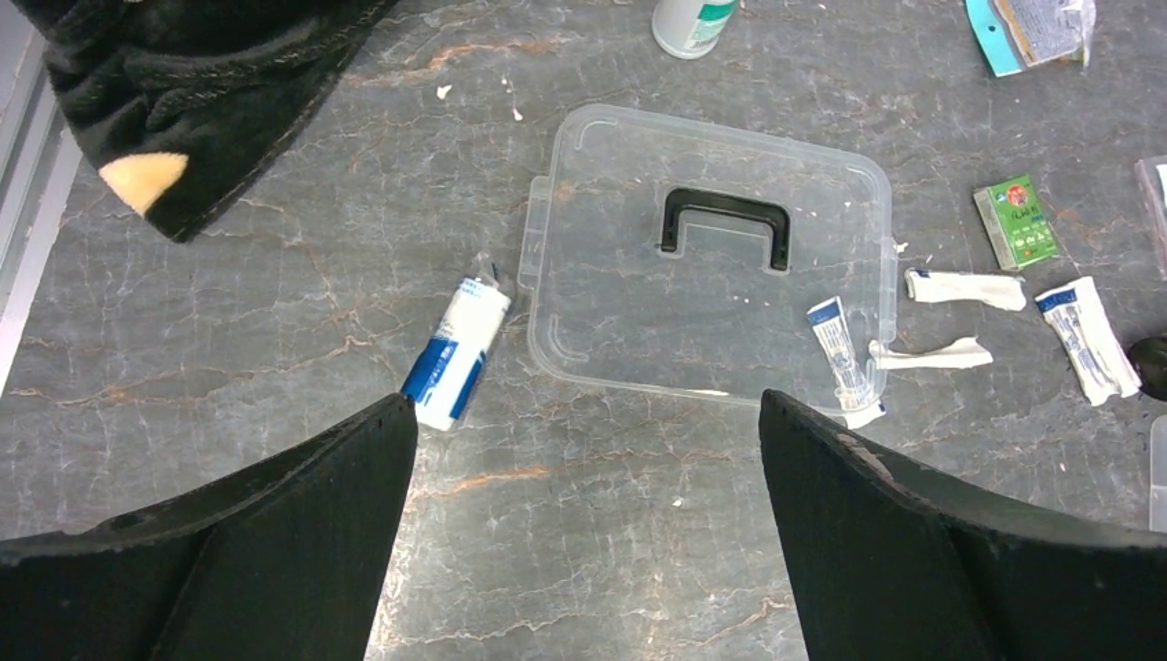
est. length of the green packet near (1010, 207) (cm): 5.7
the black handle near (687, 198) depth value (cm): 35.4
